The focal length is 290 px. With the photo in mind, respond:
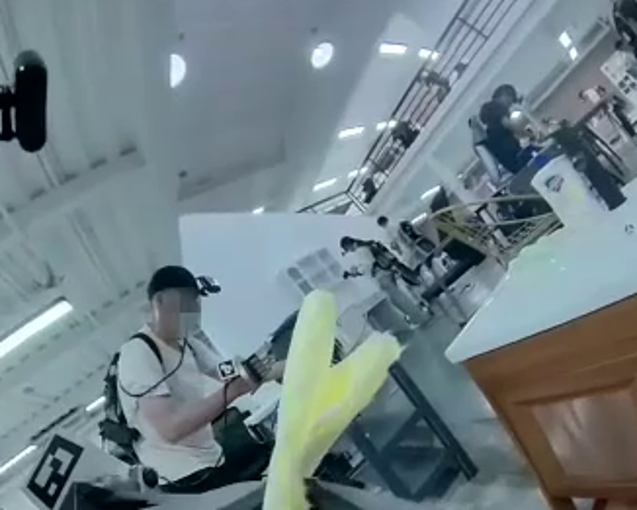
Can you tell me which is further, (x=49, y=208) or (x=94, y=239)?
(x=94, y=239)

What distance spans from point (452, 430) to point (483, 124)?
113.03 inches

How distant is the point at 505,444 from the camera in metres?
0.871

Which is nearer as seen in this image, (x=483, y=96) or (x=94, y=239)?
(x=94, y=239)

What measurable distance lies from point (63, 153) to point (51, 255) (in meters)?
0.967

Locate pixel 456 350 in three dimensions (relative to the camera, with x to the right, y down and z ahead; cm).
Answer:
(24.3, 15.6, 47.1)

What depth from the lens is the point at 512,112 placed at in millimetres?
2622

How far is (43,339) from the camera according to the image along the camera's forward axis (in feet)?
8.141

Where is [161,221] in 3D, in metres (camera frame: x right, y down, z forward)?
(-1.515, -0.378, 2.711)

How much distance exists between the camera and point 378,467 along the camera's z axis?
2.999 feet

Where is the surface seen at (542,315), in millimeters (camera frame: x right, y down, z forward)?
(304, 66, 346)

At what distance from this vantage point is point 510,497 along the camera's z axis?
0.753 meters

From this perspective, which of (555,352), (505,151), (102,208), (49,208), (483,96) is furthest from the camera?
(483,96)

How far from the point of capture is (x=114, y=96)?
5.354 ft

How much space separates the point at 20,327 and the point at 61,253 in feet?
2.426

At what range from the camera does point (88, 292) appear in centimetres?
267.1

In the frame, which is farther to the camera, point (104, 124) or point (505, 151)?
point (505, 151)

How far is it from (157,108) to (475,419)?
242.7 centimetres

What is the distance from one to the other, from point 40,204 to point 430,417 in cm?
266.2

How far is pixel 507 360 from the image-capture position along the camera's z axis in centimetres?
40.1

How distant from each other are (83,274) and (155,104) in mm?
1859

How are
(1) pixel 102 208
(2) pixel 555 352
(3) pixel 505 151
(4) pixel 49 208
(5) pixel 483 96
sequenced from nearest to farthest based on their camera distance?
1. (2) pixel 555 352
2. (4) pixel 49 208
3. (1) pixel 102 208
4. (3) pixel 505 151
5. (5) pixel 483 96

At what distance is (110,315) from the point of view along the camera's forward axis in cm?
305.4
